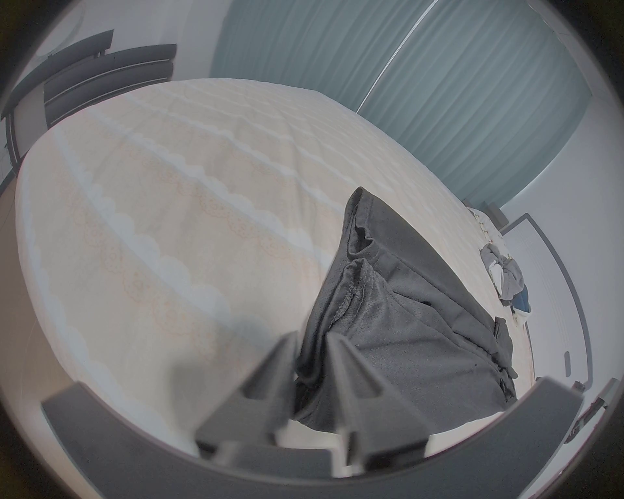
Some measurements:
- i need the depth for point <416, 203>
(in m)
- 0.34 m
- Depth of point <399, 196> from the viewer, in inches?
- 12 in
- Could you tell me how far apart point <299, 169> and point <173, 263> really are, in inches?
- 7 in
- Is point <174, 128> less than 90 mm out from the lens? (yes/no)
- no
